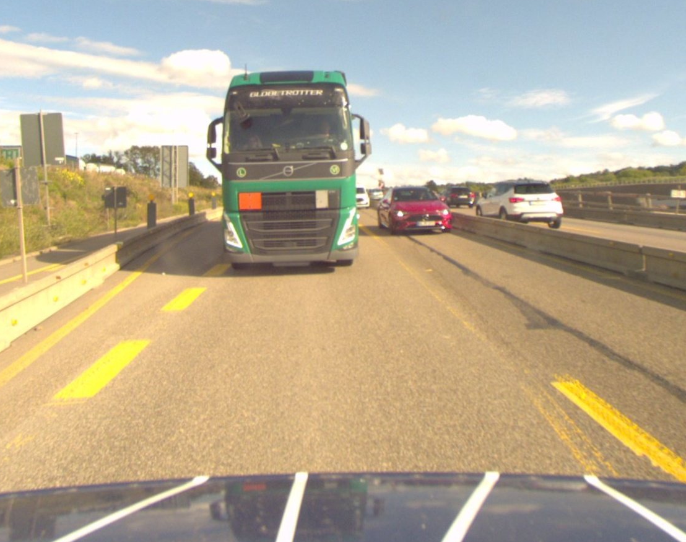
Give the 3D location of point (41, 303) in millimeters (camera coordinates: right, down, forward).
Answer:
(-3701, 388, 6744)

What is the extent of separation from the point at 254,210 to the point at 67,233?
9.26m

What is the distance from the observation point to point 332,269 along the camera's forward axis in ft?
37.4

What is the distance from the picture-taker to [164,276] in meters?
11.0

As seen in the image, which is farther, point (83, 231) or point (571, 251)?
point (83, 231)

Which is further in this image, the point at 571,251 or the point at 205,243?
the point at 205,243

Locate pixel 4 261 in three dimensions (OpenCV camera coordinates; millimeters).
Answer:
(-7794, -231, 12494)

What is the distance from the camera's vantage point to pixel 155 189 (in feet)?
158

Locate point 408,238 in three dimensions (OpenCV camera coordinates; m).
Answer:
(1.88, -1.03, 16.97)

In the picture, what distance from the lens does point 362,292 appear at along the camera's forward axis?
8.88 m

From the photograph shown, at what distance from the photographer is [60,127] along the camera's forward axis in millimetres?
16020

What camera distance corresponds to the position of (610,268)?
9612 mm

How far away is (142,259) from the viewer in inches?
536

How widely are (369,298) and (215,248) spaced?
338 inches

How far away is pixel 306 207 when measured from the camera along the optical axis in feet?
33.3

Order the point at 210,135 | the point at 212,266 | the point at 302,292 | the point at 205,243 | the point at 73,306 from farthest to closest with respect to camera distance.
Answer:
1. the point at 205,243
2. the point at 212,266
3. the point at 210,135
4. the point at 302,292
5. the point at 73,306

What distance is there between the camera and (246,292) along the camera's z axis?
29.9 ft

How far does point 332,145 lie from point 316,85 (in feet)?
4.08

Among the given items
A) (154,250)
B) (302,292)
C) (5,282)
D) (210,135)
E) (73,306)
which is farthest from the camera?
(154,250)

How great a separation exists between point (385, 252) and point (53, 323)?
8.32 m

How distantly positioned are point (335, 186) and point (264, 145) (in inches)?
85.5

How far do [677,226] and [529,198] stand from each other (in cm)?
707
